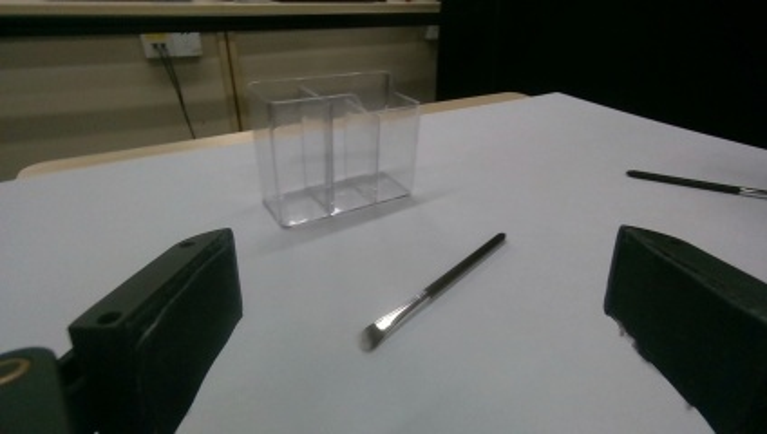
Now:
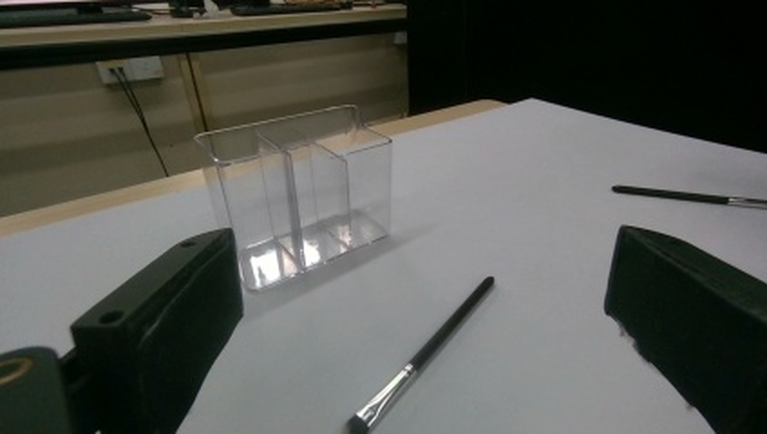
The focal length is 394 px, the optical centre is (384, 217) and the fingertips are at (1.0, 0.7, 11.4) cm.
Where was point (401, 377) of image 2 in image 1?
[416, 299]
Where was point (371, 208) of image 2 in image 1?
[397, 172]
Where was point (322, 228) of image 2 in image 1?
[350, 184]
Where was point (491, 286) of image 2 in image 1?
[502, 241]
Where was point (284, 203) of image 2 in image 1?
[321, 159]
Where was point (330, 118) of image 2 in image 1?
[366, 83]
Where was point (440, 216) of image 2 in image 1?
[459, 183]
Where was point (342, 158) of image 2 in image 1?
[376, 120]
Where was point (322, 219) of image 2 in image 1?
[351, 177]
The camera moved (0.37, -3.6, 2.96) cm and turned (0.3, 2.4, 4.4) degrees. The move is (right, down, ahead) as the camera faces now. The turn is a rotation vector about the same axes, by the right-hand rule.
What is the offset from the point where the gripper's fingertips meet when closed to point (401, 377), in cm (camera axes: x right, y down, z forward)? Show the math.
In image 1: (416, 299)
Lens distortion: small
Without the rotation = (416, 299) rotated by (-0.3, -2.4, -4.4) degrees = (406, 299)
Shift in y = 299 - 377 = -78 px
Pixels from centre = 299 - 217 = 82 px
Depth = (focal length × move down - pixels from centre × move ahead) / shift = (394 × (-3.6) - 82 × 2.96) / (-78) = (-1418.4 - 242.72) / (-78) = -1661.12 / (-78) = 21.3 cm
Right of the camera = (x - centre x) × depth / focal length = (401 - 384) × 21.3 / 394 = 0.9 cm
Down from the camera = (y - centre y) × depth / focal length = (377 - 217) × 21.3 / 394 = 8.6 cm
Offset = (right, down, depth) - fingertips = (0.9, 8.6, 21.3) - (1.0, 0.7, 11.4) = (-0.1, 7.9, 9.9) cm
Would closing now pinch that exact spot? no
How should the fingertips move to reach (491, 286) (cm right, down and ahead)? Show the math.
In image 1: (502, 241)
Lens distortion: small
Without the rotation = (502, 241) rotated by (-0.3, -2.4, -4.4) degrees = (486, 234)
Shift in y = 234 - 286 = -52 px
Pixels from centre = 234 - 217 = 17 px
Depth = (focal length × move down - pixels from centre × move ahead) / shift = (394 × (-3.6) - 17 × 2.96) / (-52) = (-1418.4 - 50.32) / (-52) = -1468.72 / (-52) = 28.2 cm
Right of the camera = (x - centre x) × depth / focal length = (491 - 384) × 28.2 / 394 = 7.7 cm
Down from the camera = (y - centre y) × depth / focal length = (286 - 217) × 28.2 / 394 = 4.9 cm
Offset = (right, down, depth) - fingertips = (7.7, 4.9, 28.2) - (1.0, 0.7, 11.4) = (6.7, 4.2, 16.8) cm
Would closing now pinch that exact spot? no
